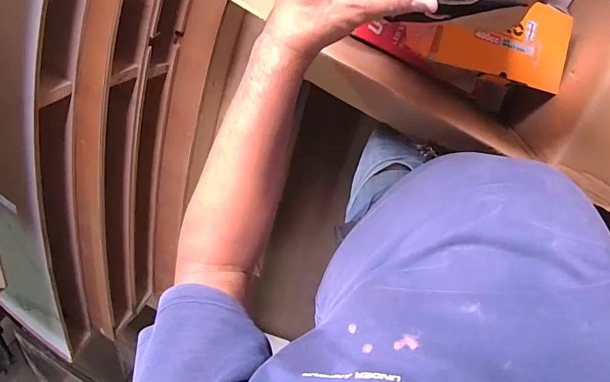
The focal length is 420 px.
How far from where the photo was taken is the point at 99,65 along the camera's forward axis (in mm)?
543

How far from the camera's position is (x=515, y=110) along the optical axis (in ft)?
2.266

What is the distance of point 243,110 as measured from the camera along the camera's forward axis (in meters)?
0.339

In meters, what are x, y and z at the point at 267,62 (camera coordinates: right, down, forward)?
(-0.032, -0.101, 0.322)

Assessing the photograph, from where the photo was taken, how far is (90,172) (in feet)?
2.111

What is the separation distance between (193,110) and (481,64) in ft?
1.745

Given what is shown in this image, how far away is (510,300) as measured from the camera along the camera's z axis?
9.62 inches

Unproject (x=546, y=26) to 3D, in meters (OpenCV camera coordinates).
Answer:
(0.338, -0.234, 0.483)

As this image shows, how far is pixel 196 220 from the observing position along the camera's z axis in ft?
1.219

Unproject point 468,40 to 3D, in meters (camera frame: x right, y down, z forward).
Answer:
(0.208, -0.196, 0.483)

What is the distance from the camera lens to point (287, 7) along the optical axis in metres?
0.304

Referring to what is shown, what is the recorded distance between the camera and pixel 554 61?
0.499 metres

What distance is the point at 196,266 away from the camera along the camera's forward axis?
1.222 ft
